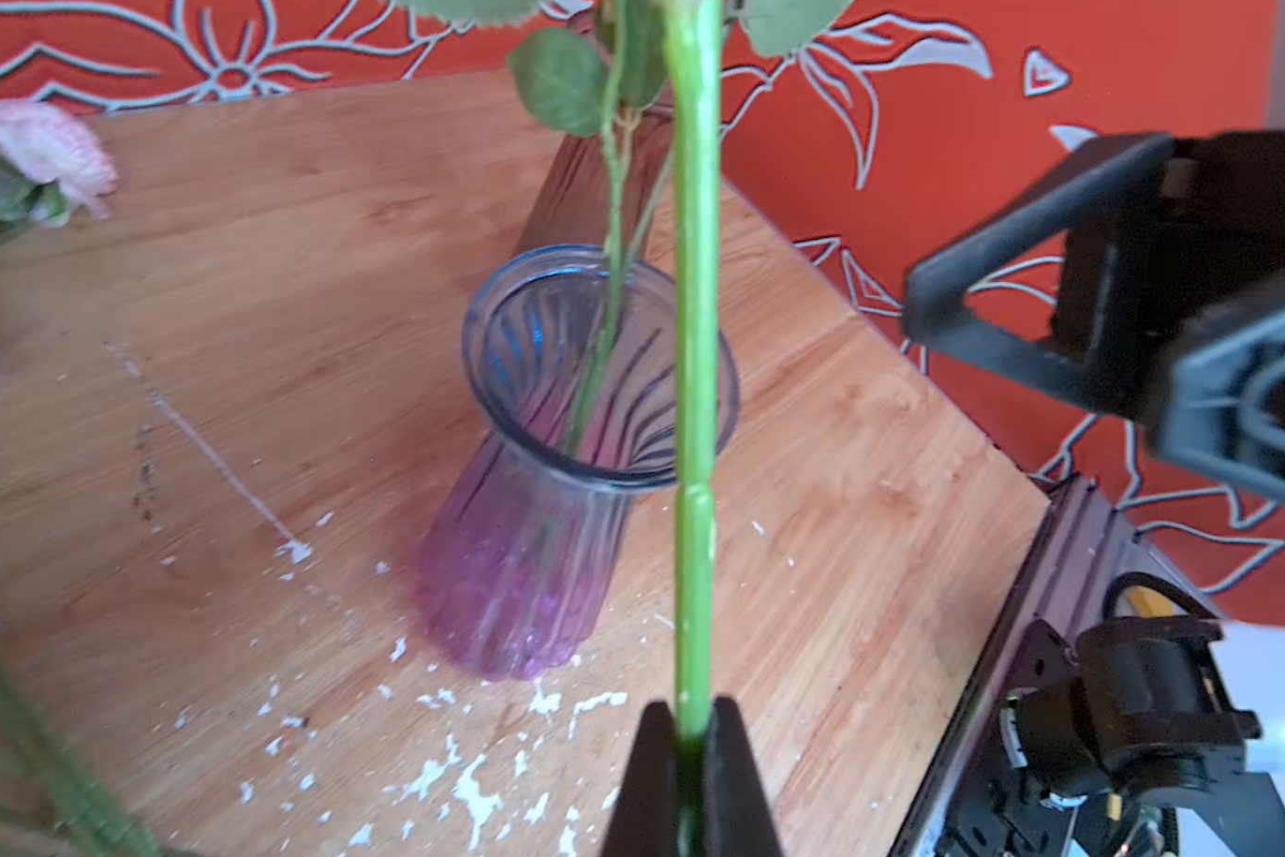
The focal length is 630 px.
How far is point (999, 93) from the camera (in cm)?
60.1
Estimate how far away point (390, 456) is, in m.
0.40
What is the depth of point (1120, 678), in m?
0.38
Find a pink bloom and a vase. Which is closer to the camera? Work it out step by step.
Pink bloom: pixel (36, 134), depth: about 37.1 cm
Vase: pixel (529, 524), depth: about 25.0 cm
Compare the depths: 25.0 < 37.1
Answer: vase
